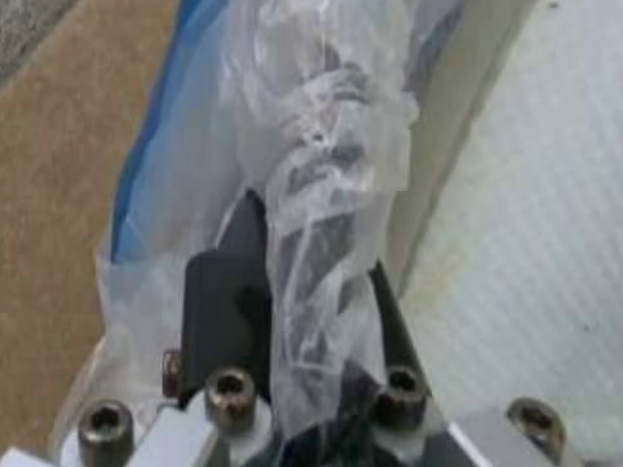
<question>Estimate the extra distance from the camera to the spot at pixel (x=75, y=247) compared with the spot at pixel (x=283, y=154). In cm, please. Leave out the unit.</question>
<answer>31.5</answer>
<question>please estimate depth for the spot at pixel (x=124, y=17)
In cm, please. Leave out the unit.</question>
<answer>51.4</answer>
<question>Estimate the distance that separates the spot at pixel (x=75, y=247) and the spot at pixel (x=512, y=173). In cm, please. Leave out the unit.</question>
<answer>34.5</answer>
<question>Which is further off, the spot at pixel (x=38, y=224) or the spot at pixel (x=573, y=276)?</question>
<answer>spot at pixel (x=38, y=224)</answer>
